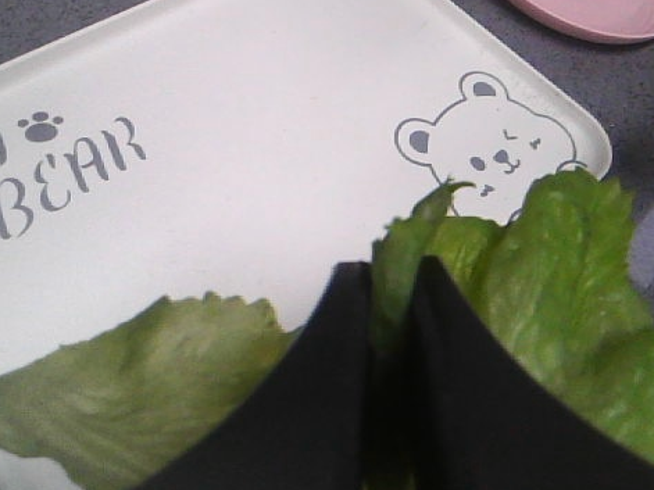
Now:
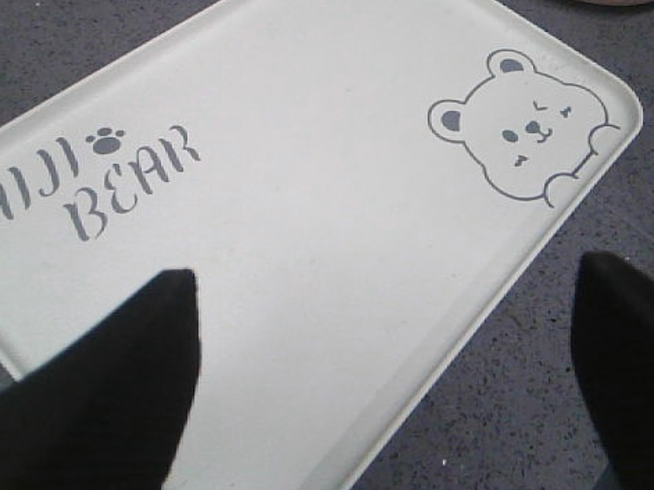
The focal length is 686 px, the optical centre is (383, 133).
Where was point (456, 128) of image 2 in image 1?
[423, 150]
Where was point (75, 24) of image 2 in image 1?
out of view
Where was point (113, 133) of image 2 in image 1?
[49, 120]
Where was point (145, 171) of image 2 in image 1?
[82, 165]
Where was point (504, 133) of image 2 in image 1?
[472, 160]
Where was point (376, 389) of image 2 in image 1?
hidden
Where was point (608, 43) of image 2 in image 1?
[580, 77]
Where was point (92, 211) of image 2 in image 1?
[17, 206]
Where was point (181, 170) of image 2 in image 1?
[123, 168]
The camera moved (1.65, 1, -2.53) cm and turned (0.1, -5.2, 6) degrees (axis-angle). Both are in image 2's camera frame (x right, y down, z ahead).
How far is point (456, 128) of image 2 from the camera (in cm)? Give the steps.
Same point in image 1: (423, 150)
Lens distortion: small
Without the rotation = (423, 150) rotated by (-0.1, 5.2, -6) degrees = (488, 144)
Disparity in x = 488 − 456 = 32 px
Pixels from centre = 488 − 383 = 105 px
Depth = (focal length × move right − pixels from centre × move ahead) / disparity = (686 × 1.65 − 105 × (-2.53)) / 32 = (1131.9 − (-265.65)) / 32 = 1397.55 / 32 = 43.7 cm
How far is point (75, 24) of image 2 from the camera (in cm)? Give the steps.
Same point in image 1: out of view, so can't triangulate
Depth by eye ≈ 45.9 cm
